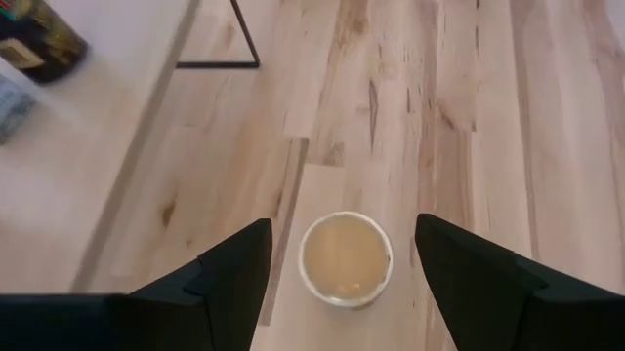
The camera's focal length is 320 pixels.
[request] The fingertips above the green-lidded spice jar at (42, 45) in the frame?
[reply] No.
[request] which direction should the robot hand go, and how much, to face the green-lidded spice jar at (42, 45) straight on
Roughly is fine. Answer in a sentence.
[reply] The offset is 193 mm to the left and 68 mm up.
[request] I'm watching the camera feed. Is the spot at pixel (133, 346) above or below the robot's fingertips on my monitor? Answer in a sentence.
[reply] The spot at pixel (133, 346) appears below the robot's fingertips in the photo.
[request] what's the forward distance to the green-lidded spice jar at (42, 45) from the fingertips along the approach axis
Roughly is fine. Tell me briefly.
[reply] Looks like 130 mm.
